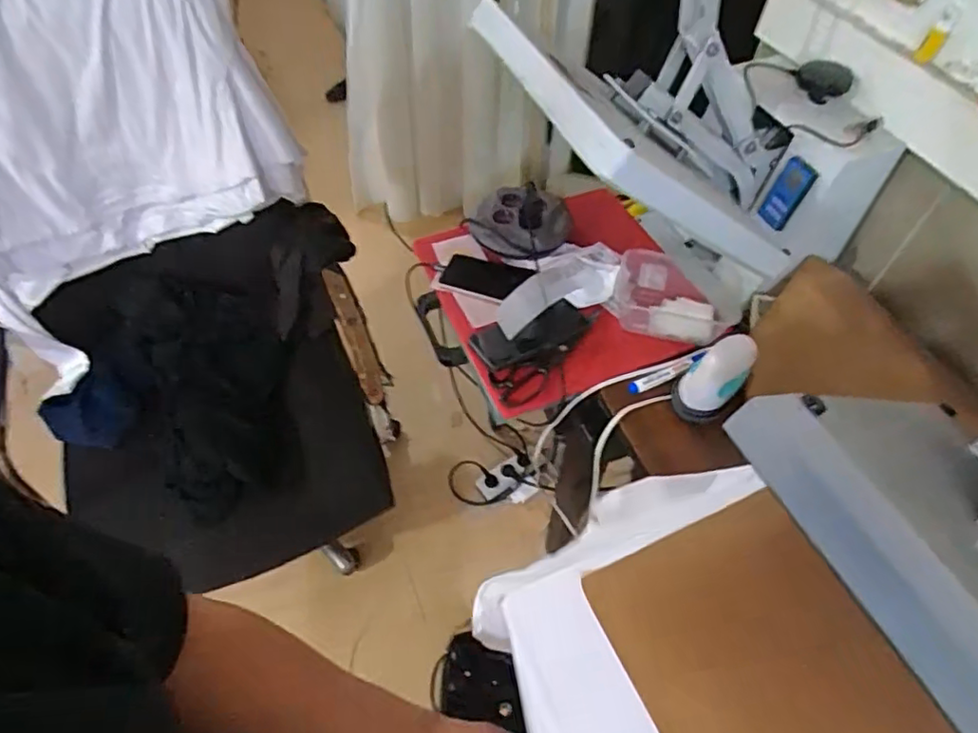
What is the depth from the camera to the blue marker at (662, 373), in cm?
84.7
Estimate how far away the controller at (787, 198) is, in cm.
88.6
